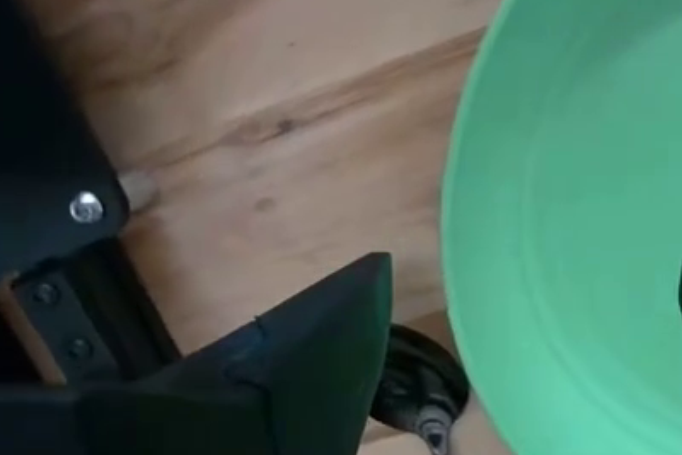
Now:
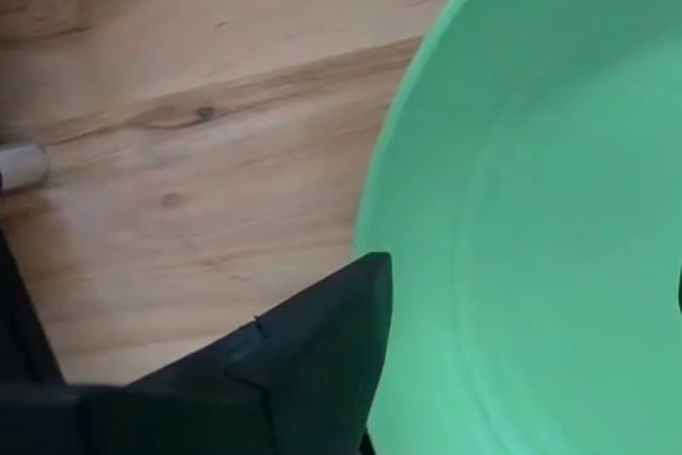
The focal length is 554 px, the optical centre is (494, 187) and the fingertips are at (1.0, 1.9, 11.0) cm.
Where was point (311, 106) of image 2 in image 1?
[378, 108]
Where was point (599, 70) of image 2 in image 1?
[632, 45]
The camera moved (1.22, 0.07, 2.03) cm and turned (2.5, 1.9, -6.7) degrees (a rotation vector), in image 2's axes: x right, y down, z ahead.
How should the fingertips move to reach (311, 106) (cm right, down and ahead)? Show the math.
In image 1: (378, 108)
Lens distortion: small
Without the rotation = (378, 108) rotated by (-2.5, -1.9, 6.7) degrees = (368, 118)
Shift in x = 368 - 311 = 57 px
Pixels from centre = 368 - 494 = -126 px
Depth = (focal length × move right - pixels from centre × move ahead) / shift = (554 × 1.22 - (-126) × 2.03) / 57 = (675.88 - (-255.78)) / 57 = 931.66 / 57 = 16.3 cm
Right of the camera = (x - centre x) × depth / focal length = (311 - 494) × 16.3 / 554 = -5.4 cm
Down from the camera = (y - centre y) × depth / focal length = (106 - 187) × 16.3 / 554 = -2.4 cm
From the fingertips = (right, down, depth) - fingertips = (-5.4, -2.4, 16.3) - (1.0, 1.9, 11.0) = (-6.4, -4.3, 5.3) cm
If I closed now, would that point be between the fingertips? no
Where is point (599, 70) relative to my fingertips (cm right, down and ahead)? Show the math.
In image 1: (632, 45)
Lens distortion: small
Without the rotation = (632, 45) rotated by (-2.5, -1.9, 6.7) degrees = (625, 87)
Shift in x = 625 - 599 = 26 px
Pixels from centre = 625 - 494 = 131 px
Depth = (focal length × move right - pixels from centre × move ahead) / shift = (554 × 1.22 - 131 × 2.03) / 26 = (675.88 - 265.93) / 26 = 409.95 / 26 = 15.8 cm
Right of the camera = (x - centre x) × depth / focal length = (599 - 494) × 15.8 / 554 = 3.0 cm
Down from the camera = (y - centre y) × depth / focal length = (70 - 187) × 15.8 / 554 = -3.3 cm
From the fingertips = (right, down, depth) - fingertips = (3.0, -3.3, 15.8) - (1.0, 1.9, 11.0) = (2.0, -5.2, 4.8) cm
If I closed now, would that point be between the fingertips? no
